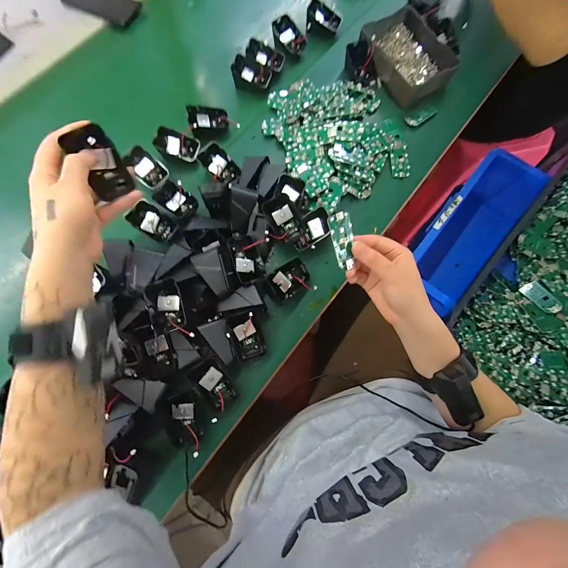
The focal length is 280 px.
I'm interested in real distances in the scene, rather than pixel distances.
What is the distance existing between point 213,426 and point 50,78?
2.256 ft

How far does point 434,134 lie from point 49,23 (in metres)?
0.81

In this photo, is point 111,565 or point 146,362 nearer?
point 111,565

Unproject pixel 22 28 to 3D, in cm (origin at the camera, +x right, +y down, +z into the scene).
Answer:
(-53.8, -52.6, 57.0)

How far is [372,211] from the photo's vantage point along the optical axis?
1.756 feet

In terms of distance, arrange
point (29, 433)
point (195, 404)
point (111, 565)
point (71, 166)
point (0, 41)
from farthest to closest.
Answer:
point (0, 41)
point (195, 404)
point (71, 166)
point (29, 433)
point (111, 565)

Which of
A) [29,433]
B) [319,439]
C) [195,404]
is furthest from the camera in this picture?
[319,439]

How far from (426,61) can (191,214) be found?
531 mm

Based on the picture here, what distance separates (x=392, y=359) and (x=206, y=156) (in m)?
0.45

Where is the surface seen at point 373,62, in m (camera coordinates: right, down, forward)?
(0.161, -0.399, 0.499)

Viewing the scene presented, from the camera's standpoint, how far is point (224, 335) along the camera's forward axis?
371mm

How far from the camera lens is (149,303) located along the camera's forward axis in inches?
14.20

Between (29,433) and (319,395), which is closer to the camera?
(29,433)

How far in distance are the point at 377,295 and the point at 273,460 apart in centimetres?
29.8

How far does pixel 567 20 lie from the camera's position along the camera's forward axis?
43.5cm

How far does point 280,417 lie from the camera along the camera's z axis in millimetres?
672

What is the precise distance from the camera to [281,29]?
0.53 metres

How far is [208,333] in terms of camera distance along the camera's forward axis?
1.194 feet

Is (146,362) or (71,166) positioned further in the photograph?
(146,362)

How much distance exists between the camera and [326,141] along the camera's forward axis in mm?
458

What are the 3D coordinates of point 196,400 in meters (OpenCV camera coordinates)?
(-0.114, 0.152, 0.360)

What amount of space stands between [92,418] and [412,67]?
0.73 m

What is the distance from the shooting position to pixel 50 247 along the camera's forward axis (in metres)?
0.24
